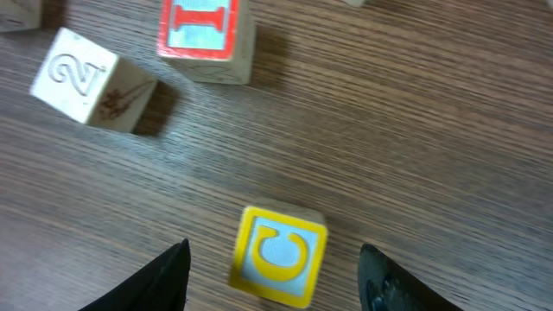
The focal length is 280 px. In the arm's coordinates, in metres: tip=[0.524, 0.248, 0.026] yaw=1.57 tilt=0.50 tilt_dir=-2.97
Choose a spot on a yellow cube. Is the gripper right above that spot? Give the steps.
Yellow cube: at (282, 232)
Where the gripper would land: (273, 257)
Error right in the image ~ 0.003 m
Error up in the image ~ 0.008 m
Image right, in the arm's axes = (cos(yaw), sin(yaw)) = (cos(1.57), sin(1.57)) = (0.001, 1.000)
Image up, in the arm's axes = (-sin(yaw), cos(yaw)) = (-1.000, 0.001)
Move = error right * image right + error up * image up = 0.003 * (0.001, 1.000) + 0.008 * (-1.000, 0.001) = (-0.008, 0.003) m
Target = tip + move = (0.524, 0.248) + (-0.008, 0.003) = (0.516, 0.251) m
Length of the move = sqrt((-0.008)**2 + 0.003**2) = 0.009 m
Lined up (within 0.02 m)? 0.009 < 0.02, so yes
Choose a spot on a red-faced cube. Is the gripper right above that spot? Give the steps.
Red-faced cube: at (206, 39)
Where the gripper would land: (273, 257)
Error right in the image ~ -0.025 m
Error up in the image ~ 0.076 m
Image right, in the arm's axes = (cos(yaw), sin(yaw)) = (cos(1.57), sin(1.57)) = (0.001, 1.000)
Image up, in the arm's axes = (-sin(yaw), cos(yaw)) = (-1.000, 0.001)
Move = error right * image right + error up * image up = -0.025 * (0.001, 1.000) + 0.076 * (-1.000, 0.001) = (-0.076, -0.025) m
Target = tip + move = (0.524, 0.248) + (-0.076, -0.025) = (0.448, 0.223) m
Length of the move = sqrt((-0.076)**2 + (-0.025)**2) = 0.080 m
Lined up (within 0.02 m)? 0.080 >= 0.02, so no
